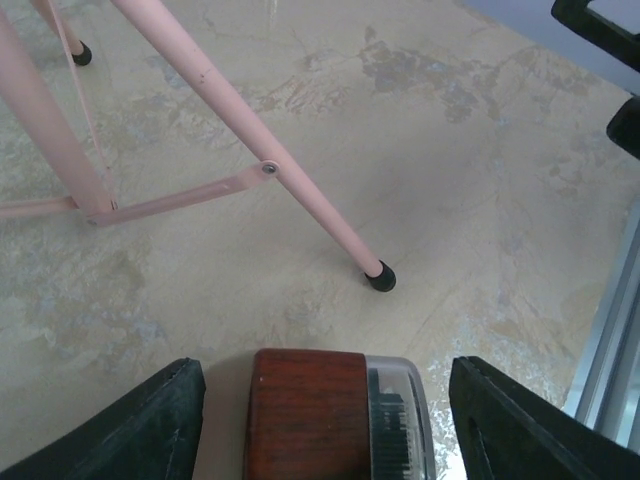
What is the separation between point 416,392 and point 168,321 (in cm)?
23.2

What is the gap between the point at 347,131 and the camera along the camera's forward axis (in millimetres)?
388

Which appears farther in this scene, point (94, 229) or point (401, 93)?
point (401, 93)

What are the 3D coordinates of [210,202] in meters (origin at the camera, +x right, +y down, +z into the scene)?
(-0.093, -0.032, 0.326)

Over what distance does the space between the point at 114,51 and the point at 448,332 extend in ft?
1.372

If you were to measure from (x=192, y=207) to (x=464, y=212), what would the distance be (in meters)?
0.242

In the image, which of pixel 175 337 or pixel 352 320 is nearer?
pixel 175 337

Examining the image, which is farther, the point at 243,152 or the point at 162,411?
the point at 243,152

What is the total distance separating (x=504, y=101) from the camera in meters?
0.449

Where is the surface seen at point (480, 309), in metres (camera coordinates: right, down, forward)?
(0.129, 0.055, 0.315)

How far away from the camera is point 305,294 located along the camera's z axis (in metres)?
0.300

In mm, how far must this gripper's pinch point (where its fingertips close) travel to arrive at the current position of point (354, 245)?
165

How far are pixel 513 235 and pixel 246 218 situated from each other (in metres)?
0.241

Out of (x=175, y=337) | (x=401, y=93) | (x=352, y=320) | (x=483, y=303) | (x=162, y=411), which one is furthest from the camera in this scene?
(x=401, y=93)

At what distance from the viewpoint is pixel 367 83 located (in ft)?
1.404

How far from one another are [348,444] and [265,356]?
24 millimetres

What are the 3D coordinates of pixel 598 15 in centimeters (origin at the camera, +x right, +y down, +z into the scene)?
(13.5, -11.0, 18.8)

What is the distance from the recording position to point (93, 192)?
238 mm

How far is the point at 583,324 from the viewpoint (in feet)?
1.063

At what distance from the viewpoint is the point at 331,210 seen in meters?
0.230

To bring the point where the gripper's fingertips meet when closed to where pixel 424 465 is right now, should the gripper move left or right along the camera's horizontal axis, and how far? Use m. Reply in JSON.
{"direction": "right", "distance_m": 0.019}

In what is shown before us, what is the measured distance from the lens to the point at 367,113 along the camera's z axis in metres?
0.405

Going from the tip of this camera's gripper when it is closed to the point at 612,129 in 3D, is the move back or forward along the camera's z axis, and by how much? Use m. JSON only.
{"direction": "forward", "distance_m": 0.038}

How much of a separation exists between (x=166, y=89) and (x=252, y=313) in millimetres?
244

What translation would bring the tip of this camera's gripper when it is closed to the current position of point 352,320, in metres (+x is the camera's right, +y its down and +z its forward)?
(0.022, 0.026, 0.200)

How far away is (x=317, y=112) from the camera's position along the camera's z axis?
395mm

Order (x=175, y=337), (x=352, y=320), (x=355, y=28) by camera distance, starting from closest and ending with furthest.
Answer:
(x=175, y=337) < (x=352, y=320) < (x=355, y=28)
